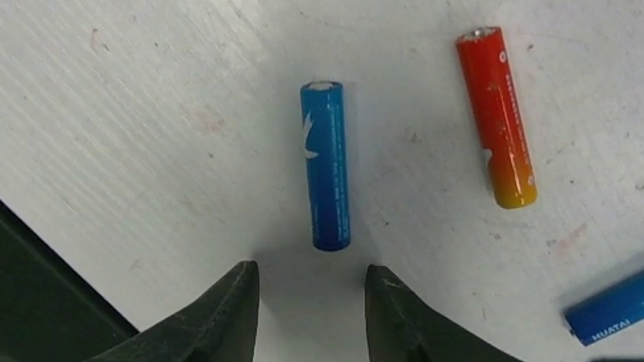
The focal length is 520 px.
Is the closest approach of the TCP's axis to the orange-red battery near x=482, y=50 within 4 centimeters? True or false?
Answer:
False
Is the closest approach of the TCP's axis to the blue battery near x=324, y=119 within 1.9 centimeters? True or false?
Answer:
False
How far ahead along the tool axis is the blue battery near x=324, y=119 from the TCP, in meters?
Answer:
0.013 meters
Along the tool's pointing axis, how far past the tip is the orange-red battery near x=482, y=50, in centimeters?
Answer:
1.7 centimeters
